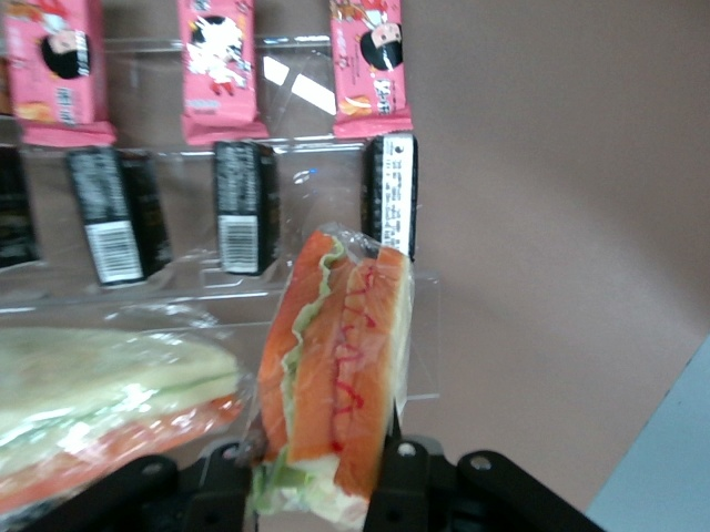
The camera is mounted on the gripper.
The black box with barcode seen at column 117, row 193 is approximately 4.2 centimeters in width.
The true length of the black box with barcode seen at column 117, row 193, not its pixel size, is 7.2 centimeters.
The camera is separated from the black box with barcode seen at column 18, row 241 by 25.4 centimeters.
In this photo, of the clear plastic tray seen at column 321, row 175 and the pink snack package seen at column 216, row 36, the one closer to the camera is the pink snack package.
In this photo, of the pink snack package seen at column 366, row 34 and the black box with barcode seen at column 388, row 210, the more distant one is the pink snack package.
